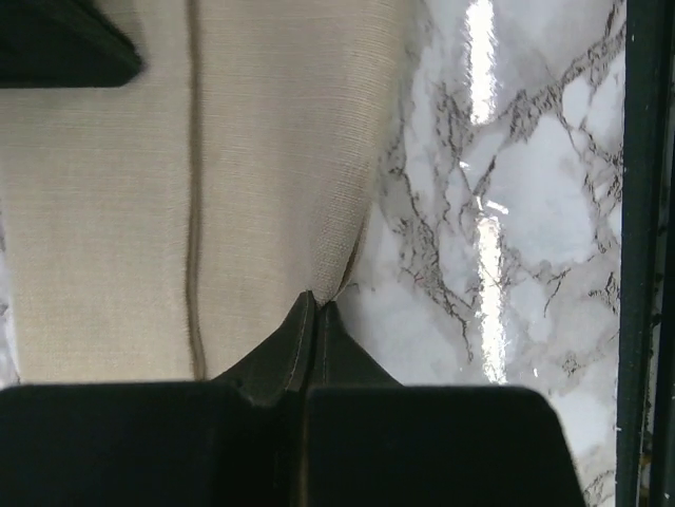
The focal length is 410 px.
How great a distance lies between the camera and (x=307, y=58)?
0.151m

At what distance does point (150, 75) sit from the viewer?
15.6 centimetres

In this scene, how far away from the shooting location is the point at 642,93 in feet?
0.494

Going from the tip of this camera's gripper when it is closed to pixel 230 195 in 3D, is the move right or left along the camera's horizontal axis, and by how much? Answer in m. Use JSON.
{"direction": "left", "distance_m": 0.038}

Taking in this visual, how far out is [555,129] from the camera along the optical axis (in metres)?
0.156

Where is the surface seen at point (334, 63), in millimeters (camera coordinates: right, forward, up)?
(-2, 149, 71)

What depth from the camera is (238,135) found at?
6.36 inches

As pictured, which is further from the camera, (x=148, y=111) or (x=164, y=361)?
(x=164, y=361)

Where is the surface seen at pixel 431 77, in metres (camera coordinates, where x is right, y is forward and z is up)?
(0.035, 0.156, 0.069)

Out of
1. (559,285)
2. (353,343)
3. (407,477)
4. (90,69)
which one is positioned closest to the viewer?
(407,477)

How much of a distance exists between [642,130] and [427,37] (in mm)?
88

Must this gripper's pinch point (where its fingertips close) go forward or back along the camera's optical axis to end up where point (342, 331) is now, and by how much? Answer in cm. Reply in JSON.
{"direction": "back", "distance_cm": 4.0}

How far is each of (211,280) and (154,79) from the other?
8.1cm

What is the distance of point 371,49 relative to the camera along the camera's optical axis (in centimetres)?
14.7

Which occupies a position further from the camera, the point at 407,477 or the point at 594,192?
the point at 594,192

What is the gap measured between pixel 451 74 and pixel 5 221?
0.191m

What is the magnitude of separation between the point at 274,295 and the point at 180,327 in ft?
0.144

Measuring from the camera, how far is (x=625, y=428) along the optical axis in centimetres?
17.8

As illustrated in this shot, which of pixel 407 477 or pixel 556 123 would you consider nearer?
pixel 407 477

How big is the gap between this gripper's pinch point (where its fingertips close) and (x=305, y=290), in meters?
0.009

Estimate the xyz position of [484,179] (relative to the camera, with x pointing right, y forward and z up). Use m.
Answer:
(0.057, 0.162, 0.031)

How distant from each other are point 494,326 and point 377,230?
0.210 feet

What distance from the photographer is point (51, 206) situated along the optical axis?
16.9 cm

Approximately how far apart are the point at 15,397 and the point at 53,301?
17.7 cm

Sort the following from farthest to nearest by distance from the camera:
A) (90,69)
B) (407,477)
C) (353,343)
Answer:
1. (90,69)
2. (353,343)
3. (407,477)

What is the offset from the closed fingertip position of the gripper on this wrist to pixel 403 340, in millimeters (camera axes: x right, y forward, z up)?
(34, 29, -17)

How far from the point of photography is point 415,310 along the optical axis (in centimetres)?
17.5
